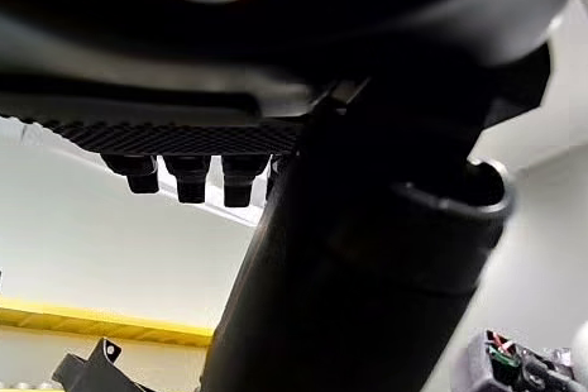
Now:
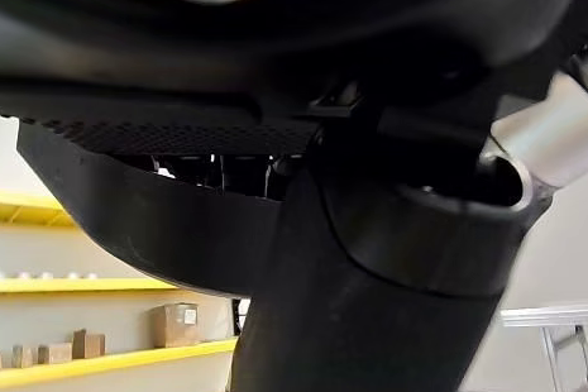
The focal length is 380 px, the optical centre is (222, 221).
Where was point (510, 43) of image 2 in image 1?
on the gripper
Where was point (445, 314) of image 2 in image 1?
on the gripper
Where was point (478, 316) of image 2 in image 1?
on the gripper
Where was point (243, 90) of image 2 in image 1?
on the gripper
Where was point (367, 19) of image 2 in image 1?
on the gripper
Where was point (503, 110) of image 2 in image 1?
on the gripper
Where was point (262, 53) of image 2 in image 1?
on the gripper
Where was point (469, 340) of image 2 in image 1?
on the gripper
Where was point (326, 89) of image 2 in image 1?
on the gripper
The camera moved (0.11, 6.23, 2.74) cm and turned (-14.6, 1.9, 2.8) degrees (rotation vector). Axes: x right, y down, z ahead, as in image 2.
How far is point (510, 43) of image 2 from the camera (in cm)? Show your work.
In image 1: it moves with the camera, so can't triangulate
Depth ≈ 5.7 cm
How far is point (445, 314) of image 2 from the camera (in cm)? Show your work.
In image 1: it moves with the camera, so can't triangulate
Depth ≈ 6.8 cm
